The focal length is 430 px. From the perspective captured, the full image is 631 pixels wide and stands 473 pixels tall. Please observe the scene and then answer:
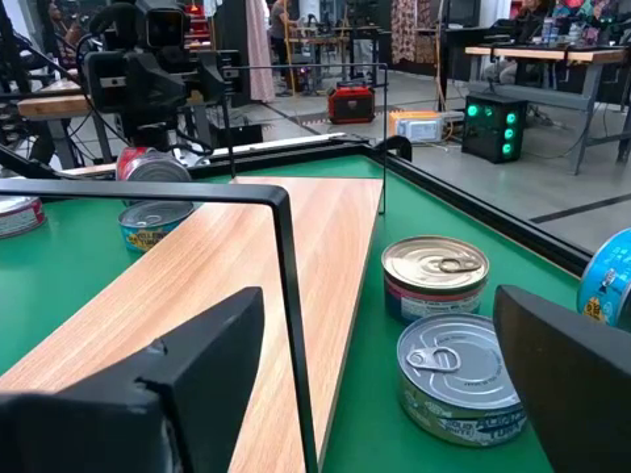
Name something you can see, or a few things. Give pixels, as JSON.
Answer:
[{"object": "thin black rod", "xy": [300, 368]}]

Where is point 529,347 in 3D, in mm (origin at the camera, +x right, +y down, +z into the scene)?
(45, 23, 88)

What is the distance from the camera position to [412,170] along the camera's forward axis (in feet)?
2.148

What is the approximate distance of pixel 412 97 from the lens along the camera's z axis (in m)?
5.025

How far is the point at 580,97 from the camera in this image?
318.0 cm

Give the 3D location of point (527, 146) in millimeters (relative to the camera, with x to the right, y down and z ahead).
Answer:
(1955, -828, 3860)

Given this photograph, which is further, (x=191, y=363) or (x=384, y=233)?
(x=384, y=233)

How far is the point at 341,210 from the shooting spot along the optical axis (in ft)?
1.423

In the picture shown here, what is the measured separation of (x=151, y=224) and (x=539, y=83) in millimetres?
4263

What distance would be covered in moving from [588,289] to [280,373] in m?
0.214

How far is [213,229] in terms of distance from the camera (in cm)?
41.1

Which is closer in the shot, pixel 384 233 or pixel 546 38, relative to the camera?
pixel 384 233

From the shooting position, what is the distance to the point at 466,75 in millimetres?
4819

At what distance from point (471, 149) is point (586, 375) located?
4072 mm

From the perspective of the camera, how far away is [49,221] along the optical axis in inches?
23.41

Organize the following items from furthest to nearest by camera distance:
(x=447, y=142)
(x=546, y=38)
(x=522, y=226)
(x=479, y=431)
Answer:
(x=447, y=142) > (x=546, y=38) > (x=522, y=226) > (x=479, y=431)

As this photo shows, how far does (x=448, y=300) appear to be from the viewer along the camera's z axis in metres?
0.316

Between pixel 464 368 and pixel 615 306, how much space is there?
10.9cm
